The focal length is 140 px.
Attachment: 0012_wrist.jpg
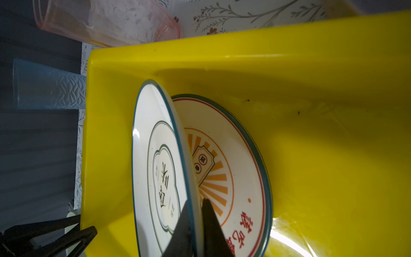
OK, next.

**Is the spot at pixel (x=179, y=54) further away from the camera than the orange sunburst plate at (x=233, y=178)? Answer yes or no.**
no

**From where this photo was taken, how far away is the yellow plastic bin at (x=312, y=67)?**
59mm

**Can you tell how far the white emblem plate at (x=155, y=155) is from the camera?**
168mm

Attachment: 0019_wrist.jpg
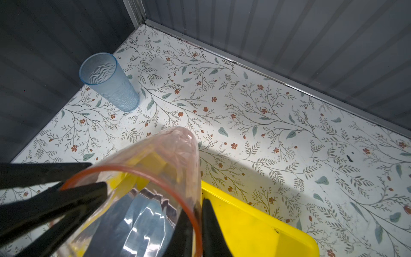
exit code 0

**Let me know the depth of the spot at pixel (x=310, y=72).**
416mm

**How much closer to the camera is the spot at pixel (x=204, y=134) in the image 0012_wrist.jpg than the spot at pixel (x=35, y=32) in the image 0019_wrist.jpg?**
201mm

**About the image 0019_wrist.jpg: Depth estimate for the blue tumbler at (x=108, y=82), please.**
307mm

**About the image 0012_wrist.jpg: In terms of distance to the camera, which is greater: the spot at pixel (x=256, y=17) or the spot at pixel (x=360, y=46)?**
the spot at pixel (x=256, y=17)

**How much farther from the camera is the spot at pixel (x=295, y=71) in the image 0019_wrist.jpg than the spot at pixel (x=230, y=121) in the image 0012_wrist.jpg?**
304mm

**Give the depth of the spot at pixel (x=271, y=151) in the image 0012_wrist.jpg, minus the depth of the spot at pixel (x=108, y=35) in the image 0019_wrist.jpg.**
-388mm

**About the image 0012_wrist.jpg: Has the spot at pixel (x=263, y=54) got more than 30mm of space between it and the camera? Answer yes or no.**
yes

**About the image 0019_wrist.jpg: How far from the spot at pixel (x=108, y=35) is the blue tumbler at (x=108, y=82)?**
344mm

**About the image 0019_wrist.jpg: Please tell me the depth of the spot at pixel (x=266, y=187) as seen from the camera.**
345mm

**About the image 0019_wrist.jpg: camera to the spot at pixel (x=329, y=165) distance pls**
355mm

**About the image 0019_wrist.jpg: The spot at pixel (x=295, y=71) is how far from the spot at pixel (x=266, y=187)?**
334mm

